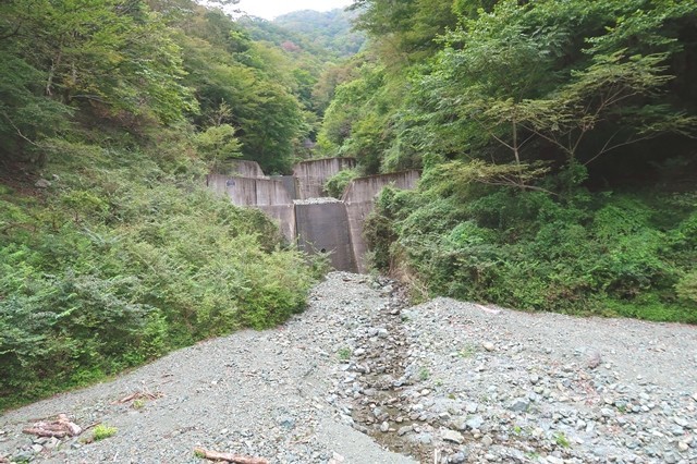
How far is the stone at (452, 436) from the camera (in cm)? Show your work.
Endpoints: (440, 433), (464, 439)
Real size ≈ 26.7 cm
Apparent size = √((464 - 440)² + (439 - 433)²) = 25 px
Focal length ≈ 340 px
Depth = focal length × real size / apparent size = 340 × 26.7 / 25 = 363.1 cm
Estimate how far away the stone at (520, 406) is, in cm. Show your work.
Endpoints: (509, 405), (529, 405)
Real size ≈ 23.2 cm
Apparent size = 529 - 509 = 20 px
Depth = focal length × real size / apparent size = 340 × 23.2 / 20 = 394.4 cm
